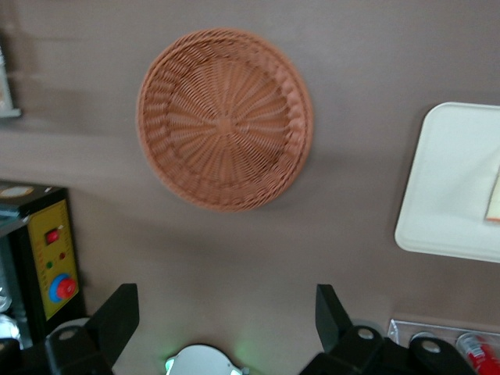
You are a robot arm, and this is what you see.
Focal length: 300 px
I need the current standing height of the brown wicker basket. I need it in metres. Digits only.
0.054
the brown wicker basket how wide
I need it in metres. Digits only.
0.289
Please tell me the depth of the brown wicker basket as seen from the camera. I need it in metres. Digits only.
0.530
